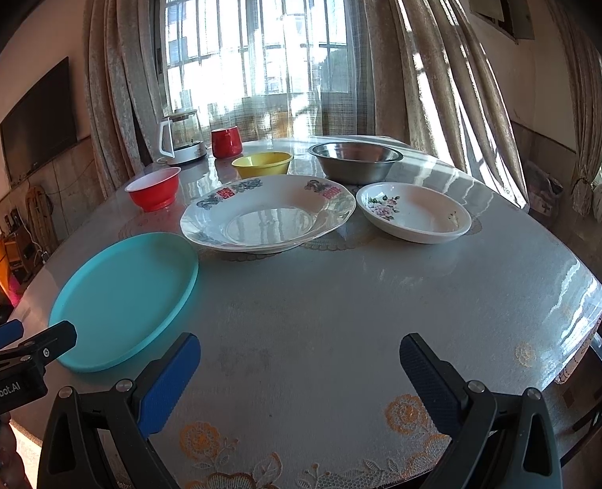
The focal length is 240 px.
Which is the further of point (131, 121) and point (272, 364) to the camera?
point (131, 121)

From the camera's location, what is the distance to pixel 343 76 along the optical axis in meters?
0.982

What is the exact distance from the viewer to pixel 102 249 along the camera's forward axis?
28.5cm

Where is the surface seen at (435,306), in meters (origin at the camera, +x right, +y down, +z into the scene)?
(0.114, 0.050, 0.177)

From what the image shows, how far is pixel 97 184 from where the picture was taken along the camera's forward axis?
3.448ft

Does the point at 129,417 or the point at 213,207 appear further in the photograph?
the point at 213,207

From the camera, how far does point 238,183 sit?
1.124 ft

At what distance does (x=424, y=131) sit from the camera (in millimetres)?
874

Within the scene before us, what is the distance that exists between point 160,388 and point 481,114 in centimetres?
141.7

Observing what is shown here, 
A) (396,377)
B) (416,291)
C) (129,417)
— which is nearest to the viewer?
(129,417)

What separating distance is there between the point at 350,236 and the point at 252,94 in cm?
107.2

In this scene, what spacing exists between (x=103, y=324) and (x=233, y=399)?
0.511 ft

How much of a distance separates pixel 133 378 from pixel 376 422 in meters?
0.170

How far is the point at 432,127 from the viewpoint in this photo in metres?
0.842

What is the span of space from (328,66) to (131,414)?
1314 mm

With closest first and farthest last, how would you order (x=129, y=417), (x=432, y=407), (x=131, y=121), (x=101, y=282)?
1. (x=129, y=417)
2. (x=432, y=407)
3. (x=101, y=282)
4. (x=131, y=121)

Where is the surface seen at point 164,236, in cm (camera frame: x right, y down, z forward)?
(-17.3, -1.2, 27.3)

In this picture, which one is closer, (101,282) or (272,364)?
(272,364)

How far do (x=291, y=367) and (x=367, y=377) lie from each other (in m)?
0.050

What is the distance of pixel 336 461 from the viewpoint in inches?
3.55

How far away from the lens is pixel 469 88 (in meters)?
0.774

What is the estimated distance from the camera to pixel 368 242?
25.8 cm

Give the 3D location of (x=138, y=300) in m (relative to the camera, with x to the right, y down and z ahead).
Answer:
(-0.158, 0.052, 0.193)
